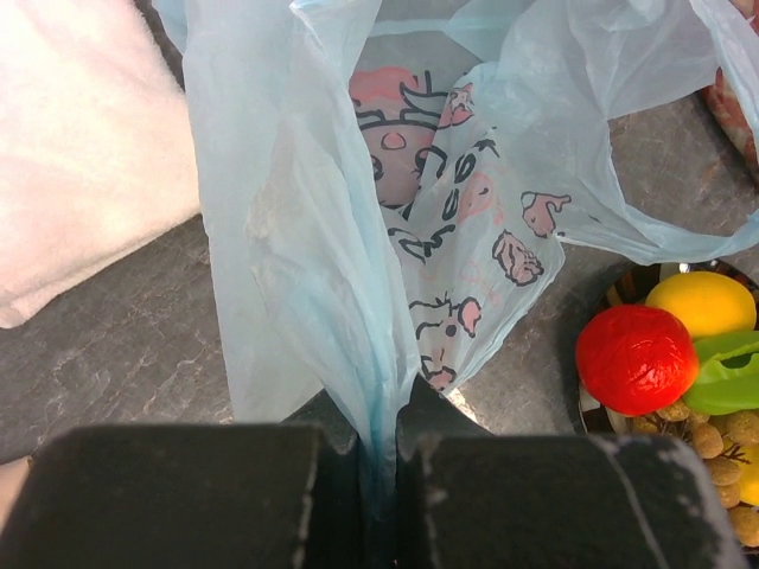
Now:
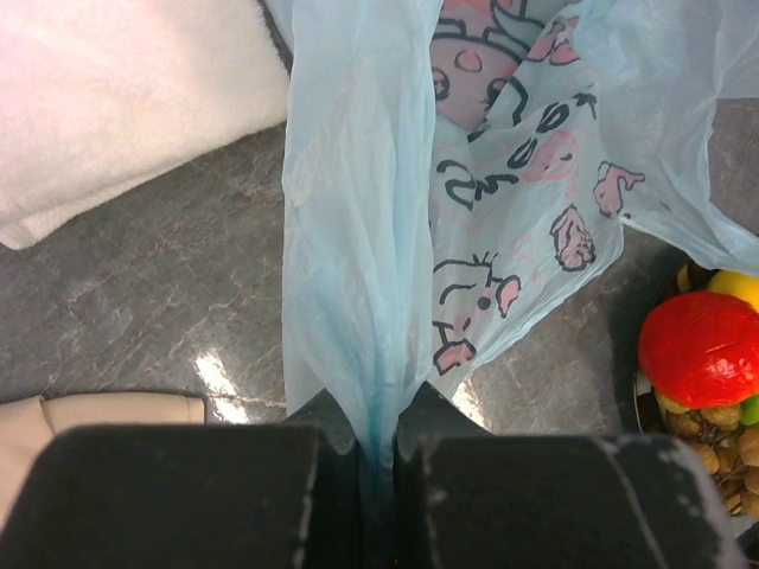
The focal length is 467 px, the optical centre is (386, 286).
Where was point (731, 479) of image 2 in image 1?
hidden
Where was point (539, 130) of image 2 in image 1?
[457, 181]
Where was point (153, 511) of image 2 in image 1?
on the gripper
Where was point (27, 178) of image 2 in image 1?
[14, 267]
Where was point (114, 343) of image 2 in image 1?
[94, 403]
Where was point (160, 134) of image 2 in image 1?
[124, 220]
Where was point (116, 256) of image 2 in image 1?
[94, 326]
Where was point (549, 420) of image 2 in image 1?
hidden
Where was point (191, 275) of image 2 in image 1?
[160, 337]
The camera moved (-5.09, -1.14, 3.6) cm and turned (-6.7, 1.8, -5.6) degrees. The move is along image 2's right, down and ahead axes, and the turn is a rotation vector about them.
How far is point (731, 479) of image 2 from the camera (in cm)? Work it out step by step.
Same point in image 1: hidden, so can't triangulate
Depth ~ 32.9 cm
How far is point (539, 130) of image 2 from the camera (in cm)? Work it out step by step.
Same point in image 1: (457, 181)
Lens distortion: small
With the camera's turn undone = (457, 181) rotated by (6.7, -1.8, 5.6) degrees = (457, 130)
Disparity in x = 457 - 539 = -82 px
Pixels from centre = 457 - 386 = 71 px
Depth = (focal length * move right - pixels from centre * move ahead) / disparity = (467 * (-5.09) - 71 * 3.6) / (-82) = (-2377.03 - 255.6) / (-82) = -2632.63 / (-82) = 32.1 cm
